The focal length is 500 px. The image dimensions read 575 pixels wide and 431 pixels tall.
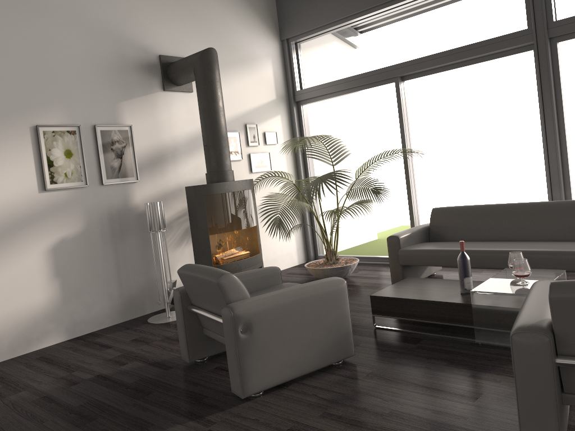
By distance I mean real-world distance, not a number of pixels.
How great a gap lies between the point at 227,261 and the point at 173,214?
822 millimetres

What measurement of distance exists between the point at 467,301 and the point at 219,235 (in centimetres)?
285

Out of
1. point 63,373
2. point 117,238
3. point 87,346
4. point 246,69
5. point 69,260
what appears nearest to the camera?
point 63,373

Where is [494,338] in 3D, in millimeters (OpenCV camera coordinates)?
(1305, 897, 3130)

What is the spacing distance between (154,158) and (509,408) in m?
4.02

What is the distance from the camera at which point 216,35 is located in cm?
596

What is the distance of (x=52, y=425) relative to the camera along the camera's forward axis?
2772 mm

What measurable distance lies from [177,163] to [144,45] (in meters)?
1.28

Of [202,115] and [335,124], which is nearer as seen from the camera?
[202,115]

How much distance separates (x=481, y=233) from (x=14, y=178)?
424 cm

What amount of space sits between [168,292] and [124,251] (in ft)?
2.00

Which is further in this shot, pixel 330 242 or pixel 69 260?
pixel 330 242

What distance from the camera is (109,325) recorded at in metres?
4.75

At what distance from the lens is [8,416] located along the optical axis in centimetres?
296

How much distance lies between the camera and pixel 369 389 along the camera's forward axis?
274 centimetres

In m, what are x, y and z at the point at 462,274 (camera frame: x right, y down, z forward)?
(1.23, 0.55, 3.49)

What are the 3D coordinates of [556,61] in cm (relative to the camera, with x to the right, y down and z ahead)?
(253, -127, 469)

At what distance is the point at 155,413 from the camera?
277 centimetres

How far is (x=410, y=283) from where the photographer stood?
399 centimetres

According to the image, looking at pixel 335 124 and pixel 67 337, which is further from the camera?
pixel 335 124

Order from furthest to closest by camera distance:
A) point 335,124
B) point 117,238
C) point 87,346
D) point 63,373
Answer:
point 335,124, point 117,238, point 87,346, point 63,373

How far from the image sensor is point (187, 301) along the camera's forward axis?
341 cm

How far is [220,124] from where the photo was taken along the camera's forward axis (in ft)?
16.6
